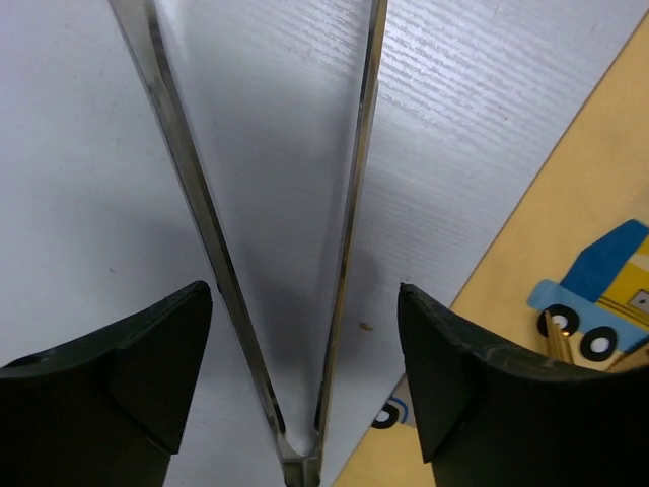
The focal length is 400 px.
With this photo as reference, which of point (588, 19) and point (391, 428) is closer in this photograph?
point (588, 19)

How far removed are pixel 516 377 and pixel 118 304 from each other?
170mm

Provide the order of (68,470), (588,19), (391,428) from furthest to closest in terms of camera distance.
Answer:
1. (391,428)
2. (588,19)
3. (68,470)

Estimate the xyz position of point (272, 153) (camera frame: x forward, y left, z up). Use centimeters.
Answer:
(15.4, 1.7, 3.6)

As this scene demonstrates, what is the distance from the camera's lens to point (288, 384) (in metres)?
0.193

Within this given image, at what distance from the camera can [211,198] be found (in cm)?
16.1

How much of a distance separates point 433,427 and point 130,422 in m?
0.074

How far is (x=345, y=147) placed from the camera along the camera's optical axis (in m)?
0.152

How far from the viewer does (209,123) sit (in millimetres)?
150

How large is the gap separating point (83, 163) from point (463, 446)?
0.163m

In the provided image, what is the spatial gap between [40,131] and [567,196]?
208 millimetres

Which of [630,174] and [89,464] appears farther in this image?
[630,174]

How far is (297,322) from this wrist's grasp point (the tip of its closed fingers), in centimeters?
3.5

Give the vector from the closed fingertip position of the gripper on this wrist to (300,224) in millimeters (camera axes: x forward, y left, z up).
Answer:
(14, 1, 26)

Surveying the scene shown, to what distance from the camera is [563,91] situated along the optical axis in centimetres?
14.3

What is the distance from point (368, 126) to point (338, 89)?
1.7 centimetres

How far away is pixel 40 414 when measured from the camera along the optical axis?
60mm

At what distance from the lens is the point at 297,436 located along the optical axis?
20.5 centimetres

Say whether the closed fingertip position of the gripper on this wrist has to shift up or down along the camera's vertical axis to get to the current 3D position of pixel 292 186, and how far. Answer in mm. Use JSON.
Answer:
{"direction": "up", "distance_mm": 41}

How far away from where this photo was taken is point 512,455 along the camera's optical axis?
65 mm

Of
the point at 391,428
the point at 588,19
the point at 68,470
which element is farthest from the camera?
the point at 391,428

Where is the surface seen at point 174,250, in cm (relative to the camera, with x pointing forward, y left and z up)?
(16.9, 6.0, -0.1)

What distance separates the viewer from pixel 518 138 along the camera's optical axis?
0.149 meters

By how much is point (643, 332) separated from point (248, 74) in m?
0.201

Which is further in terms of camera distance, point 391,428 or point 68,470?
point 391,428

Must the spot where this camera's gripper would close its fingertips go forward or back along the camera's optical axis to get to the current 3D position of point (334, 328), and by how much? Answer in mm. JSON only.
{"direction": "forward", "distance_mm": 31}

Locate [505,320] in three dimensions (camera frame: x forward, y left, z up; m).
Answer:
(0.176, -0.084, -0.032)
